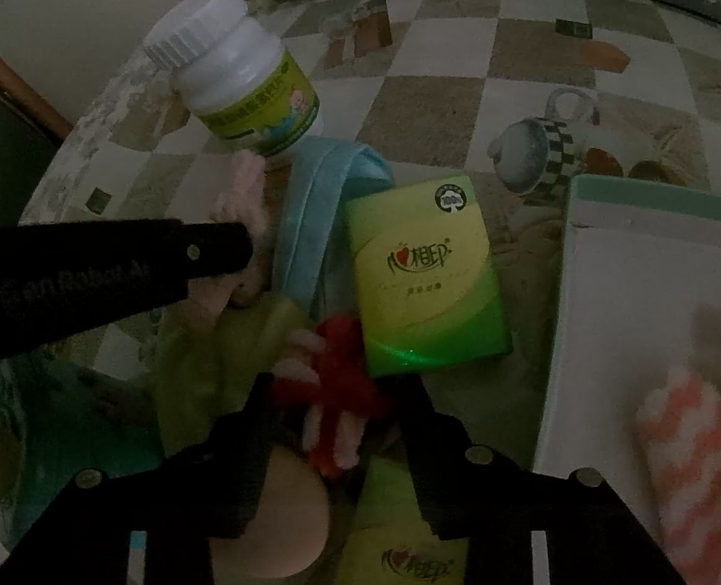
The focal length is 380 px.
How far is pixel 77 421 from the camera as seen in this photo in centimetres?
10.1

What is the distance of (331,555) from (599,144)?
20.1 cm

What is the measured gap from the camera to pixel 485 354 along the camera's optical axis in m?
0.107

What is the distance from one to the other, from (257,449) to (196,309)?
0.186ft

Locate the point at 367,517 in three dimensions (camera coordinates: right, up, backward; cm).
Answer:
(0.3, -6.6, -9.7)

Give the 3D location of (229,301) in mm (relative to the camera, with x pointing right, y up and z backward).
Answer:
(-49, -4, -135)

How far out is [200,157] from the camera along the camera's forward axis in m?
0.231

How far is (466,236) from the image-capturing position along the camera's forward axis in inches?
4.52

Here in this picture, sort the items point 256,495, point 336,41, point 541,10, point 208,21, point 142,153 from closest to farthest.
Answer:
point 256,495, point 208,21, point 541,10, point 336,41, point 142,153

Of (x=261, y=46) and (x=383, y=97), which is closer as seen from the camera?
(x=261, y=46)

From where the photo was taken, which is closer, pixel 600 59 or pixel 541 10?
pixel 600 59

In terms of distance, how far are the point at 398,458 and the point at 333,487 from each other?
2.9 cm

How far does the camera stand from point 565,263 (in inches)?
3.76

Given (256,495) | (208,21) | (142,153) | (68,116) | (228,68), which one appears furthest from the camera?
(68,116)

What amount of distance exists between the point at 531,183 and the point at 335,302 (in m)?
0.095

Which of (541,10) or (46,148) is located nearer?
(541,10)

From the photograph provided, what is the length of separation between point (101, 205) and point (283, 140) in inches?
7.39

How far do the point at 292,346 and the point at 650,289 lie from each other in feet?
0.418

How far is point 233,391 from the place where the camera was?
0.126 meters

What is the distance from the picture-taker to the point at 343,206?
127mm

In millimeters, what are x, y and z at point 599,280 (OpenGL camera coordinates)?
(85, 4, -114)

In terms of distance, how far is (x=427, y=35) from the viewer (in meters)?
0.199

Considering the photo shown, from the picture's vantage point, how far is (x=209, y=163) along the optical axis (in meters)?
0.224
